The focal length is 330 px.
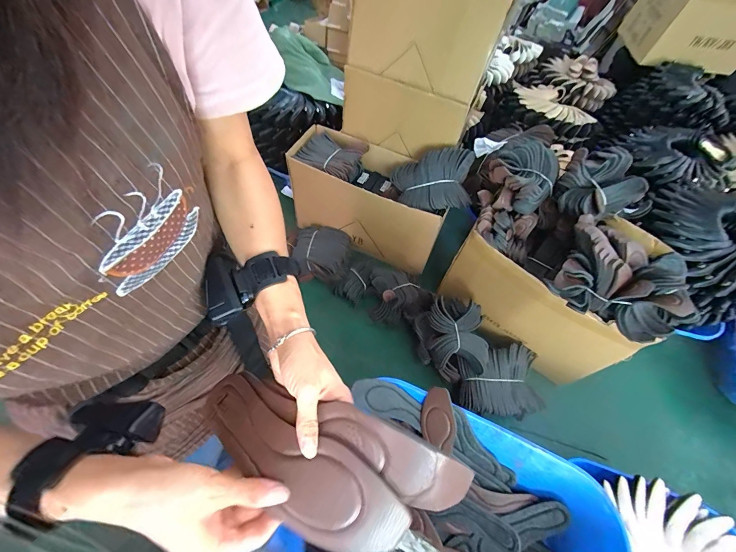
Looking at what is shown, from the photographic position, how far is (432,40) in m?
1.09

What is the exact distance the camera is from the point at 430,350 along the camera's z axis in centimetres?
117.5

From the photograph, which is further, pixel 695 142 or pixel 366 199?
pixel 695 142

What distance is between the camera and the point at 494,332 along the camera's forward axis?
1.31 metres

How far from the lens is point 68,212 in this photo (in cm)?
15.8

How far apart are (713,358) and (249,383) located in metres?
1.73

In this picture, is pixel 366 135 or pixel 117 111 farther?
pixel 366 135

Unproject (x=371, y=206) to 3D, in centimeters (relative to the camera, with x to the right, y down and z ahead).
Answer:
(1.5, -27.7, 130.8)

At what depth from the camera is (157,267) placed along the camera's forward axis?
0.25m

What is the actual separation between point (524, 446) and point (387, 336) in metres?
0.74

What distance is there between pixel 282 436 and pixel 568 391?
145.5 cm

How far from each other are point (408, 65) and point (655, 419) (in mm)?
1598

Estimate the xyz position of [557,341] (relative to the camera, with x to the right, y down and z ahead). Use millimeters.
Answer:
(661, 230, 1140)

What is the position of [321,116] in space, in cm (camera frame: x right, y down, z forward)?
(-21.6, -74.7, 153.2)

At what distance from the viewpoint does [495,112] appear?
1924mm

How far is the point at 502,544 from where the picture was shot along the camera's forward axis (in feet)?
2.04

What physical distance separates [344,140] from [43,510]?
140.4cm

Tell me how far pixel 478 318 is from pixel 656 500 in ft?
2.23

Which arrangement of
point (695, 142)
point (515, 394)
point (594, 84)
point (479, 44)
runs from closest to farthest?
point (479, 44)
point (515, 394)
point (695, 142)
point (594, 84)

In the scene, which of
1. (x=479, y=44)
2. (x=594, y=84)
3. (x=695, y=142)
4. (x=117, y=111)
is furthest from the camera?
(x=594, y=84)

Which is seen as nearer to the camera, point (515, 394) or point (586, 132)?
point (515, 394)

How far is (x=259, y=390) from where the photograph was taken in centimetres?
34.0

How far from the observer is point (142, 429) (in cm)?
27.6
